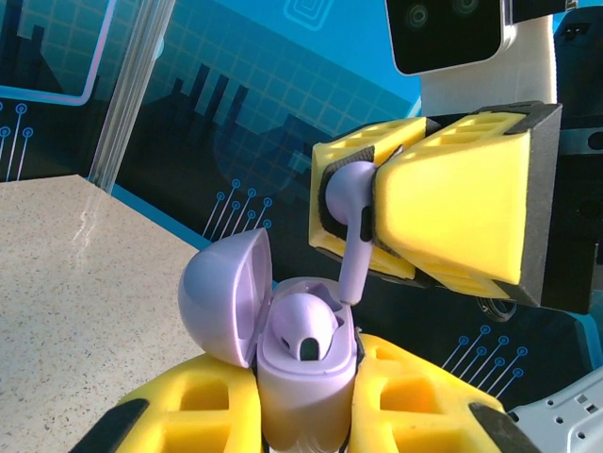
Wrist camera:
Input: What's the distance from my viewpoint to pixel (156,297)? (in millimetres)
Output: approximately 521 mm
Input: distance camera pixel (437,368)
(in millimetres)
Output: approximately 73 mm
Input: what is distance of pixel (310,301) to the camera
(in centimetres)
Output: approximately 7.4 cm
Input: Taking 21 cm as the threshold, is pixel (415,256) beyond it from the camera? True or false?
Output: false
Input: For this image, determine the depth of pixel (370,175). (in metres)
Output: approximately 0.081 m
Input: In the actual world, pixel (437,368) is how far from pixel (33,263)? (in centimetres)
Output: approximately 54.2 cm
